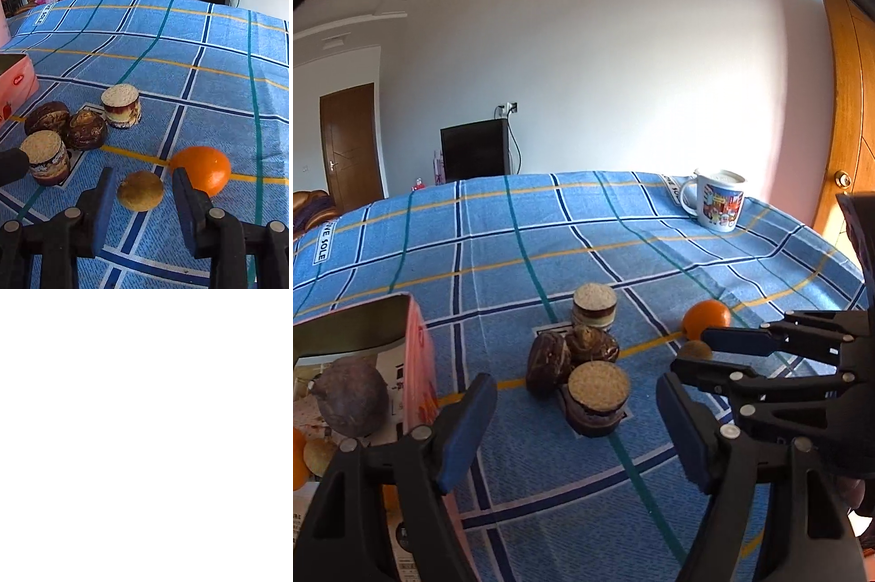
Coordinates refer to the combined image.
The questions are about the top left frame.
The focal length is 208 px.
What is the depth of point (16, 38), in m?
0.41
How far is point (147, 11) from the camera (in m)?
0.36
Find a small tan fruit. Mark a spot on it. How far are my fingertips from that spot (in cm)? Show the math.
Where the fingertips would meet: pixel (144, 176), depth ≈ 12.9 cm
Small tan fruit: pixel (140, 190), depth ≈ 11.8 cm
Ahead = object depth - fingertip depth = 11.8 - 12.9 = -1.1 cm
Right of the fingertips ≈ -0.2 cm
Down from the fingertips ≈ 0.5 cm
Straight-line distance = √(ahead² + right² + down²) = √((-1.1)² + (-0.2)² + 0.5²) = 1.2 cm
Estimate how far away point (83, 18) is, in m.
0.39
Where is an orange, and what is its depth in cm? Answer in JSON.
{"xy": [202, 169], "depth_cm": 12.0}
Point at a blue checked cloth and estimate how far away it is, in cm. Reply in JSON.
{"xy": [240, 96], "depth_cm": 21.5}
